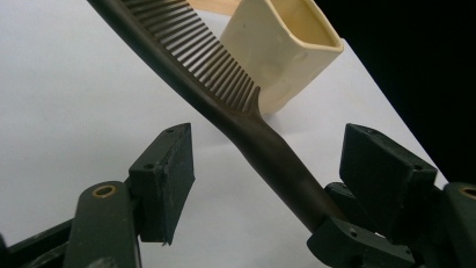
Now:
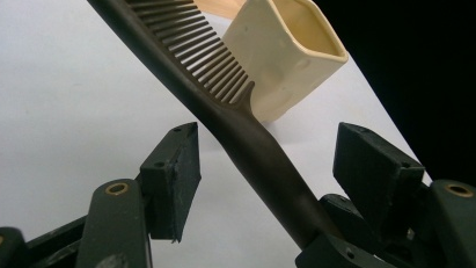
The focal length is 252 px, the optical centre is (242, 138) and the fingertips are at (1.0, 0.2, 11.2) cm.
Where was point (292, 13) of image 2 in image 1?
[287, 7]
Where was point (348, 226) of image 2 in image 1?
[349, 206]
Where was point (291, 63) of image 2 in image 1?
[289, 56]
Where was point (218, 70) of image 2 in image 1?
[221, 72]
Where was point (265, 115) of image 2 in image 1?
[267, 107]
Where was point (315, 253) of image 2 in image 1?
[323, 235]
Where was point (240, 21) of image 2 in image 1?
[238, 18]
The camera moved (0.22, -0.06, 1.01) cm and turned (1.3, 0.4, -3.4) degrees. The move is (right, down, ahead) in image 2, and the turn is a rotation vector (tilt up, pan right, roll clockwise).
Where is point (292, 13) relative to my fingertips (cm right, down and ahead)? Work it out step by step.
In image 1: (287, 7)
Lens distortion: small
Corrected for the turn = (287, 7) rotated by (-1.3, -0.4, 3.4) degrees = (292, 17)
Parallax in y = 17 - 13 = 4 px, too small to triangulate
Depth ~ 24.7 cm
Right of the camera = (x - centre x) * depth / focal length = (292 - 242) * 24.7 / 252 = 4.9 cm
Down from the camera = (y - centre y) * depth / focal length = (13 - 138) * 24.7 / 252 = -12.3 cm
From the fingertips = (right, down, depth) - fingertips = (4.9, -12.3, 24.7) - (1.0, 0.2, 11.2) = (3.9, -12.5, 13.5) cm
Between the fingers? no
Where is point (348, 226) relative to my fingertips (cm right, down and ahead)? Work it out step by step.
In image 1: (349, 206)
Lens distortion: small
Corrected for the turn = (349, 206) rotated by (-1.3, -0.4, 3.4) degrees = (343, 218)
Parallax in y = 218 - 226 = -8 px, too small to triangulate
Depth ~ 9.6 cm
Right of the camera = (x - centre x) * depth / focal length = (348 - 242) * 9.6 / 252 = 4.0 cm
Down from the camera = (y - centre y) * depth / focal length = (226 - 138) * 9.6 / 252 = 3.4 cm
From the fingertips = (right, down, depth) - fingertips = (4.0, 3.4, 9.6) - (1.0, 0.2, 11.2) = (3.0, 3.2, -1.6) cm
Between the fingers? no
